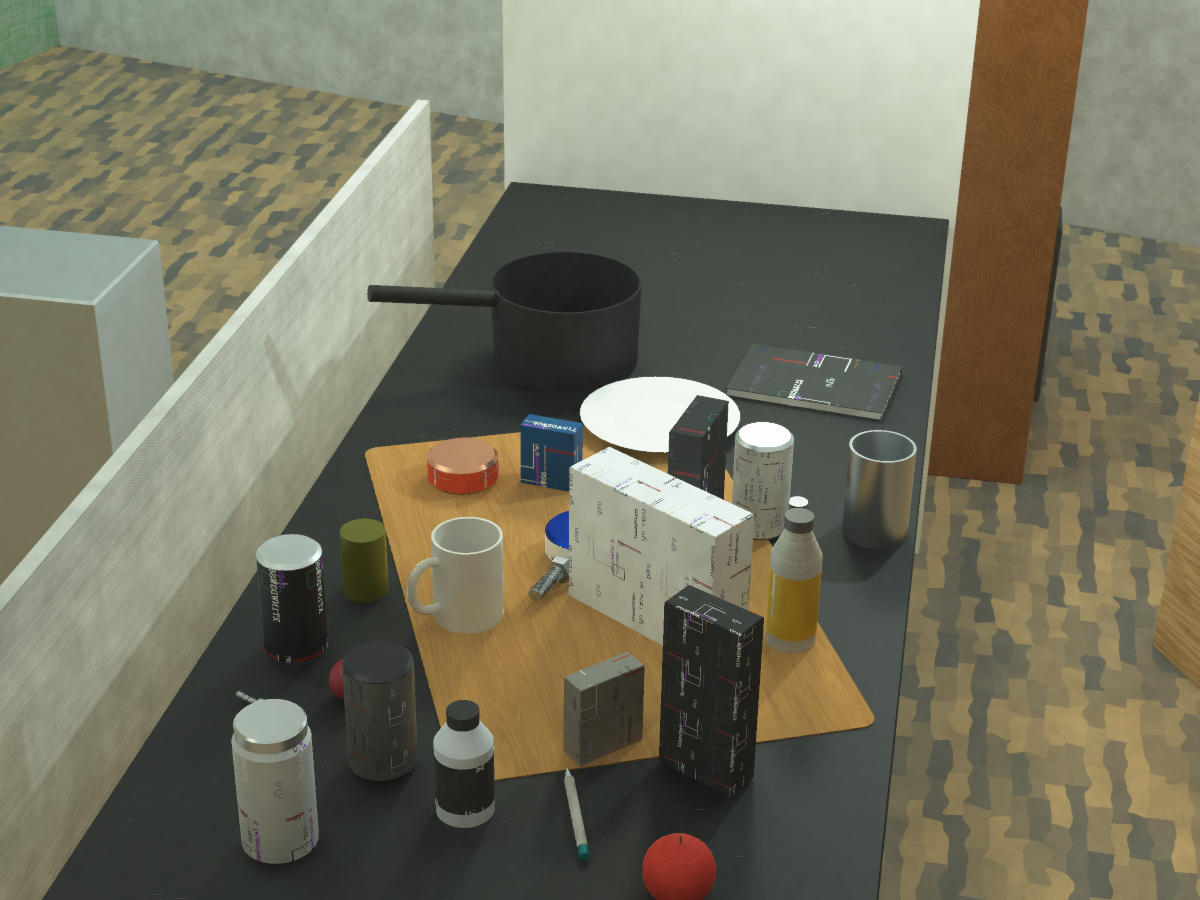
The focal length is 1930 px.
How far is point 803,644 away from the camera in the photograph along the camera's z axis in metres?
2.011

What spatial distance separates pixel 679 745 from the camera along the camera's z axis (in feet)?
5.988

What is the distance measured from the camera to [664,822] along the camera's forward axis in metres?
1.778

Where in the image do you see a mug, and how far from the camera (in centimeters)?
[878,489], 216.0 centimeters

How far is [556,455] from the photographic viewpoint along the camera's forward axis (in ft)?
7.474

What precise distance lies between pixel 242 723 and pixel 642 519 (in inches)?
19.36

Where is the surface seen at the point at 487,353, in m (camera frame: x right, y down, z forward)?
(-0.153, -0.131, 2.621)

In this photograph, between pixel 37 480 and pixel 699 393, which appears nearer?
pixel 699 393

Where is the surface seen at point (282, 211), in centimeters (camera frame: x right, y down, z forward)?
(-77.1, -57.9, 468.7)

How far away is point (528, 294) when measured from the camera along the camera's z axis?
264.9 centimetres

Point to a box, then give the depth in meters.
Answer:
(603, 708), 1.829 meters

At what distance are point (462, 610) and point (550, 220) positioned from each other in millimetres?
1144

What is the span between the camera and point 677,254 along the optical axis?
292.4cm

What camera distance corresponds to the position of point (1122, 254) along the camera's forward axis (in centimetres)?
452.5

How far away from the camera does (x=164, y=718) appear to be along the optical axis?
1.904m

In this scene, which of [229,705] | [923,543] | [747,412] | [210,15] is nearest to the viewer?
[229,705]

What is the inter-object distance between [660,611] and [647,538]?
83 millimetres

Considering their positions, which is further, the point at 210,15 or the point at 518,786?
the point at 210,15

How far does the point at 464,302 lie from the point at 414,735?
2.703ft
